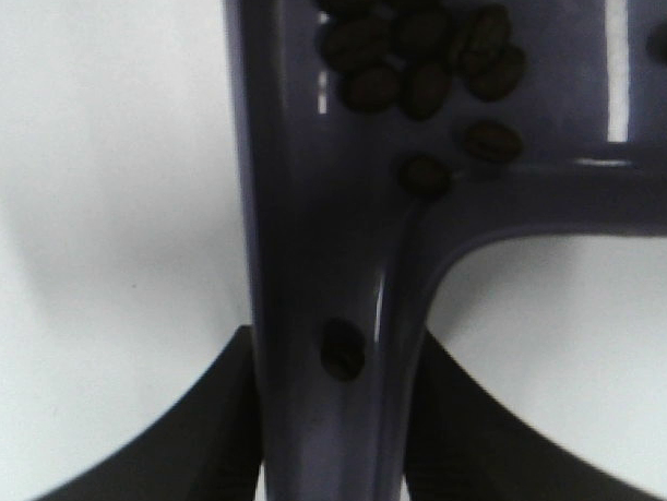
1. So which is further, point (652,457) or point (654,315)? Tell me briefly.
Farther: point (652,457)
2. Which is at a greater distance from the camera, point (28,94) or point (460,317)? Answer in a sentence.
I'd go with point (460,317).
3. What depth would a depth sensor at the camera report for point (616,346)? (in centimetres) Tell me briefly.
Roughly 13.4 centimeters from the viewpoint.
